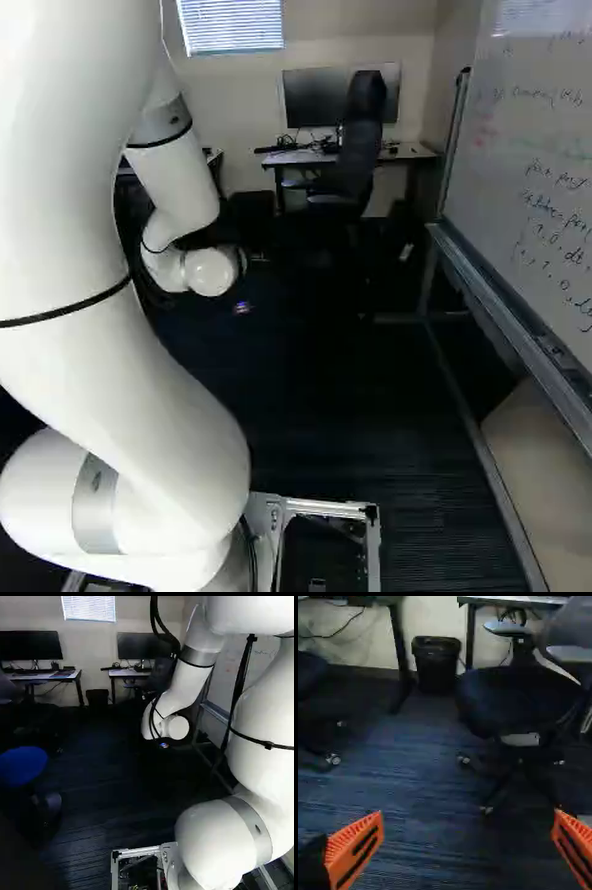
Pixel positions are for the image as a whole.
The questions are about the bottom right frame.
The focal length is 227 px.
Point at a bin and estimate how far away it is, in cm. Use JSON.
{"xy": [437, 663], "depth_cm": 175.5}
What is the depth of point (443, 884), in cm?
89.8
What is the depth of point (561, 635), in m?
0.861
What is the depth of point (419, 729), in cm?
160.0
